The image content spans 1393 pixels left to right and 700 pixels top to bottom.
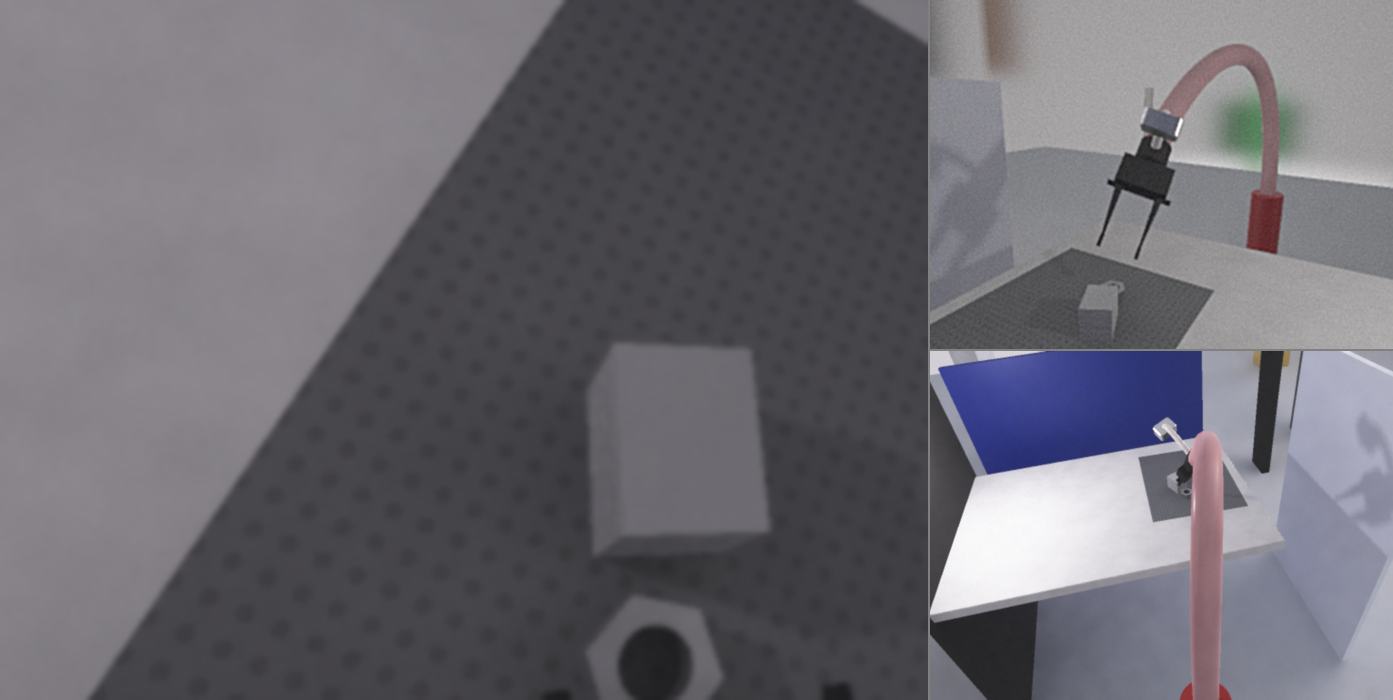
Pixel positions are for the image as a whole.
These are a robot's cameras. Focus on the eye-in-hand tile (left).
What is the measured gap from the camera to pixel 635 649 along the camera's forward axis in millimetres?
212

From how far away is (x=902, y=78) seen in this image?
0.957 feet

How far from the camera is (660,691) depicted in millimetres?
208

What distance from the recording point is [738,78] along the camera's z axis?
28.6cm

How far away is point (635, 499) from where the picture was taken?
0.619 feet

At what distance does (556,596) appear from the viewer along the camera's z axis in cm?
21.7

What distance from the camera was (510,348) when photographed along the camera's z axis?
0.801ft

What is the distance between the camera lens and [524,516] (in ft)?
0.740

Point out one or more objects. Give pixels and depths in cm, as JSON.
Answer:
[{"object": "block", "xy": [674, 453], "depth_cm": 19.3}, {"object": "nut", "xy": [685, 674], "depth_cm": 20.0}]
